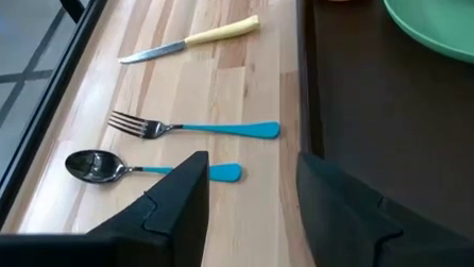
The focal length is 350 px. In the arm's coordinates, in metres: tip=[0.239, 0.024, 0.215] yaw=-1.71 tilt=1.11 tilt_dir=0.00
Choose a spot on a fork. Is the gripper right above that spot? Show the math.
Fork: at (147, 129)
Where the gripper would land: below the picture
Error right in the picture ≈ -0.163 m
Error up in the picture ≈ 0.203 m
Picture right, in the arm's axes = (cos(yaw), sin(yaw)) = (cos(-1.71), sin(-1.71)) = (-0.139, -0.990)
Picture up, in the arm's axes = (-sin(yaw), cos(yaw)) = (0.990, -0.139)
Move = error right × picture right + error up × picture up = -0.163 × (-0.139, -0.990) + 0.203 × (0.990, -0.139) = (0.224, 0.133) m
Goal = tip + move = (0.239, 0.024) + (0.224, 0.133) = (0.463, 0.157) m
Length of the move = √(0.224² + 0.133²) = 0.261 m
Lined up (within 0.02 m)? 0.261 ≥ 0.02, so no
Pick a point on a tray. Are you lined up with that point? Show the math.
Tray: at (438, 127)
Where the gripper would land: below the picture
Error right in the picture ≈ 0.140 m
Error up in the picture ≈ 0.146 m
Picture right, in the arm's axes = (cos(yaw), sin(yaw)) = (cos(-1.71), sin(-1.71)) = (-0.139, -0.990)
Picture up, in the arm's axes = (-sin(yaw), cos(yaw)) = (0.990, -0.139)
Move = error right × picture right + error up × picture up = 0.140 × (-0.139, -0.990) + 0.146 × (0.990, -0.139) = (0.125, -0.159) m
Goal = tip + move = (0.239, 0.024) + (0.125, -0.159) = (0.364, -0.135) m
Length of the move = √(0.125² + (-0.159)²) = 0.202 m
Lined up (within 0.02 m)? 0.202 ≥ 0.02, so no
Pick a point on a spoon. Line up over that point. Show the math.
Spoon: at (95, 166)
Where the gripper would land: below the picture
Error right in the picture ≈ -0.212 m
Error up in the picture ≈ 0.152 m
Picture right, in the arm's axes = (cos(yaw), sin(yaw)) = (cos(-1.71), sin(-1.71)) = (-0.139, -0.990)
Picture up, in the arm's axes = (-sin(yaw), cos(yaw)) = (0.990, -0.139)
Move = error right × picture right + error up × picture up = -0.212 × (-0.139, -0.990) + 0.152 × (0.990, -0.139) = (0.180, 0.189) m
Goal = tip + move = (0.239, 0.024) + (0.180, 0.189) = (0.419, 0.213) m
Length of the move = √(0.180² + 0.189²) = 0.261 m
Lined up to begin with (within 0.02 m)? 0.261 ≥ 0.02, so no
